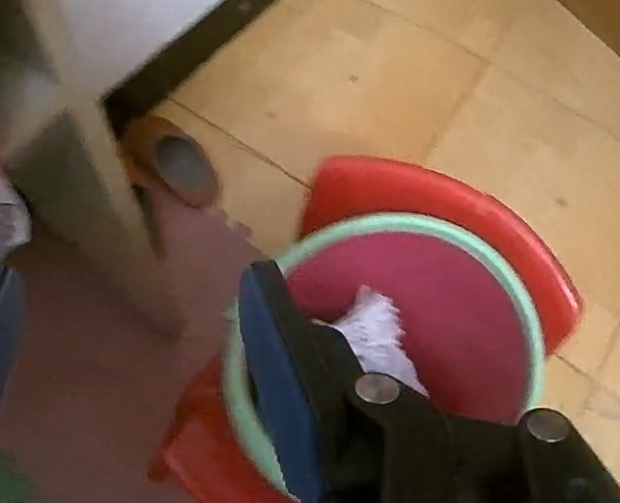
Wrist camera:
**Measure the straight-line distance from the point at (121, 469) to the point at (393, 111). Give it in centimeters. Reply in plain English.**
Approximately 82.0 centimeters.

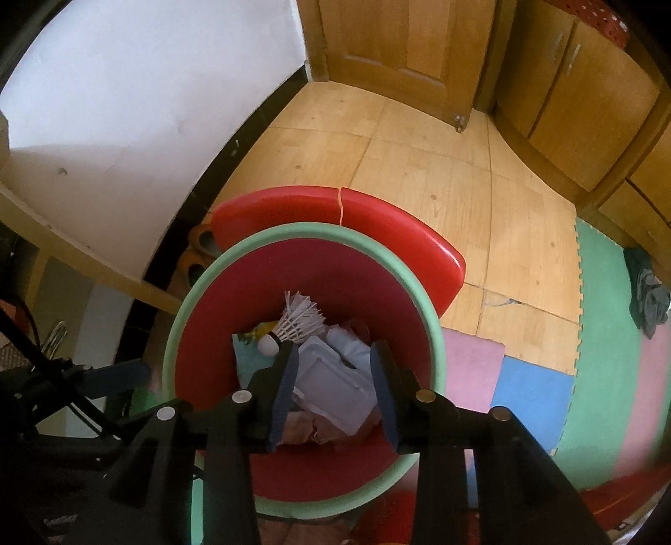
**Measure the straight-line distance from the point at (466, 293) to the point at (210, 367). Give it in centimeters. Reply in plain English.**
Approximately 66.5 centimeters.

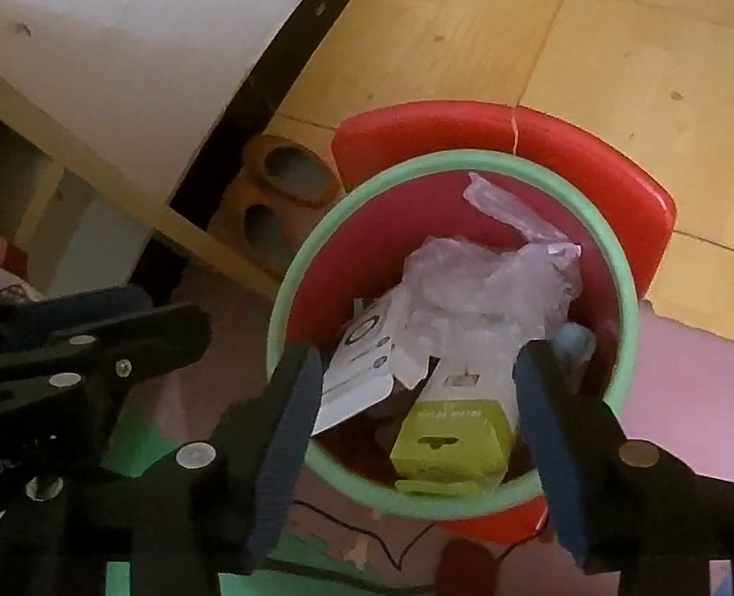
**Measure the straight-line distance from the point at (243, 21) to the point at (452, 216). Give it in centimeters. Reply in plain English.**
Approximately 74.8 centimeters.

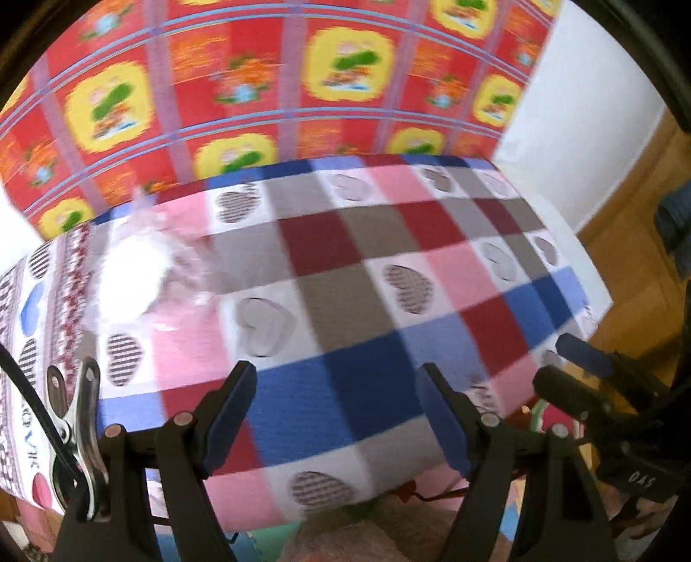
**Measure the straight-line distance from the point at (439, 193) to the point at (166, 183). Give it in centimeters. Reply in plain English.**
Approximately 39.3 centimeters.

